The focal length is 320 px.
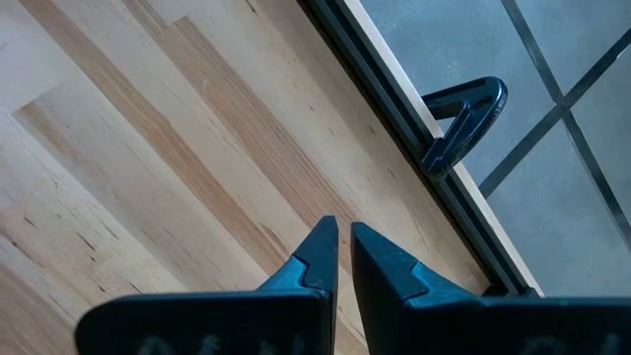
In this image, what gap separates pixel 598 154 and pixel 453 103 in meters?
1.95

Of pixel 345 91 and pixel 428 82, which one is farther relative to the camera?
pixel 428 82

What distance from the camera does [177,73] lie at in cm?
20.5

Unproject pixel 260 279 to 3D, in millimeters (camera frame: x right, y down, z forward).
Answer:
(-42, 71, 227)

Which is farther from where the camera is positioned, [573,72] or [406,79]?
[573,72]

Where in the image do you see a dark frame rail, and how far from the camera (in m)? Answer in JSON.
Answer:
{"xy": [398, 138], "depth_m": 0.259}

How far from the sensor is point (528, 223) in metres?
1.51

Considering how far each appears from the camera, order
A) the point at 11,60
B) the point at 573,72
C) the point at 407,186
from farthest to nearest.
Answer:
the point at 573,72, the point at 407,186, the point at 11,60

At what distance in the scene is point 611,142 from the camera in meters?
1.70

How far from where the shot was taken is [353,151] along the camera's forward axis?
24.8 centimetres

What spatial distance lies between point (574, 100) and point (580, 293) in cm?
100.1

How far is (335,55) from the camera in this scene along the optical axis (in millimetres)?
241

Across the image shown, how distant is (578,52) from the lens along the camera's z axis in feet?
5.22

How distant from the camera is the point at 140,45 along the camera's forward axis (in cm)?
19.7

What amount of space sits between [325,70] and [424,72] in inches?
46.05

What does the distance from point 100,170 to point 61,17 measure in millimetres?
90

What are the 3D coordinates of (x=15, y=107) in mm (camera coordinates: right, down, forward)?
(-170, -39, 178)

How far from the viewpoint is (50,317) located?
18.5 cm
